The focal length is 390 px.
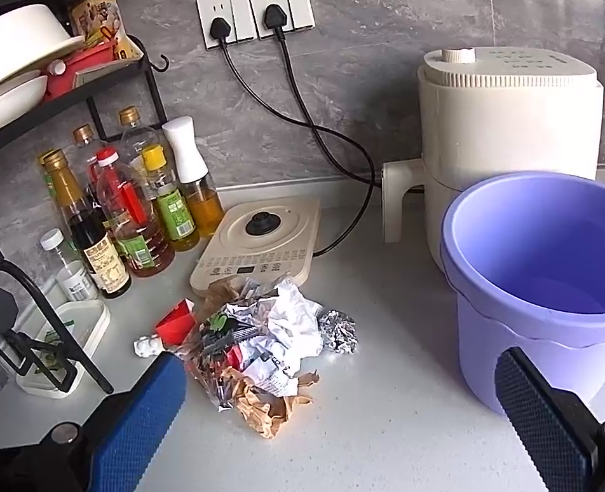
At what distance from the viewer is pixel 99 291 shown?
0.60 meters

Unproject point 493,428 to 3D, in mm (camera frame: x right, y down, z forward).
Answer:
(165, 163, 289)

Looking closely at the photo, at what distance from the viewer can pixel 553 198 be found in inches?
12.15

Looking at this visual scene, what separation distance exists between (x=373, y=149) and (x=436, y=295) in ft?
0.88

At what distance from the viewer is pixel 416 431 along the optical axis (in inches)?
12.21

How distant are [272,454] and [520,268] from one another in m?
0.31

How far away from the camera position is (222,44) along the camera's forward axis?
0.53 m

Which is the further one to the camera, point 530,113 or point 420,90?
point 420,90

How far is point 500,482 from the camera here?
247 millimetres

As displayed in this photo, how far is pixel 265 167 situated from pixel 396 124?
0.760 feet

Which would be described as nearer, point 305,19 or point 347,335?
point 347,335

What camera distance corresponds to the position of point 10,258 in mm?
483

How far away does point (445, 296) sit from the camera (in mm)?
436

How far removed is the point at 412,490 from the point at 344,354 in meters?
0.17

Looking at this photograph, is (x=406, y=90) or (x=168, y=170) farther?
(x=168, y=170)

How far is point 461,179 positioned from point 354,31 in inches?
11.30

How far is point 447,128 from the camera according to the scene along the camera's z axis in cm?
34.2

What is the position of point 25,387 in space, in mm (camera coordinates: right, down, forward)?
(-394, 197, 421)

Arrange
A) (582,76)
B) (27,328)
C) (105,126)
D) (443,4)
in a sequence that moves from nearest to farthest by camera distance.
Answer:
1. (582,76)
2. (443,4)
3. (27,328)
4. (105,126)

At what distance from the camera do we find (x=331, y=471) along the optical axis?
11.75 inches

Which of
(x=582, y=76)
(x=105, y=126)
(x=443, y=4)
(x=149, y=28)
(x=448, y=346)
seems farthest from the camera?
(x=105, y=126)

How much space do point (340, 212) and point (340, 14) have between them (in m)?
0.31

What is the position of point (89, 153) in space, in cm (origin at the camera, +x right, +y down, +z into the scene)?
(-36.2, -15.3, 57.8)
